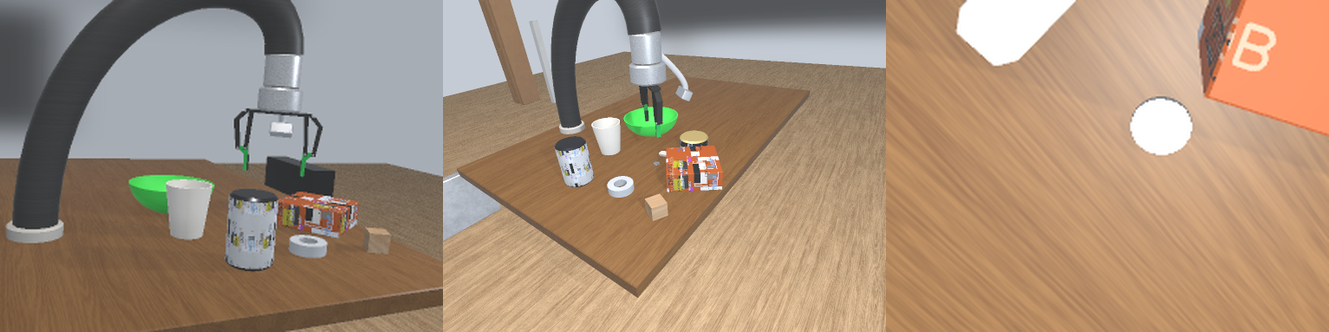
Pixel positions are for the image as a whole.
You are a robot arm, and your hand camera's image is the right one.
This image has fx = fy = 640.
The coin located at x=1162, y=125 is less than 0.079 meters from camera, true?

no

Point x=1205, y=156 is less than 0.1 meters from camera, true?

no

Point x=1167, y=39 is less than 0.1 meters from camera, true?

no

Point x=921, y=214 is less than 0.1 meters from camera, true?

no

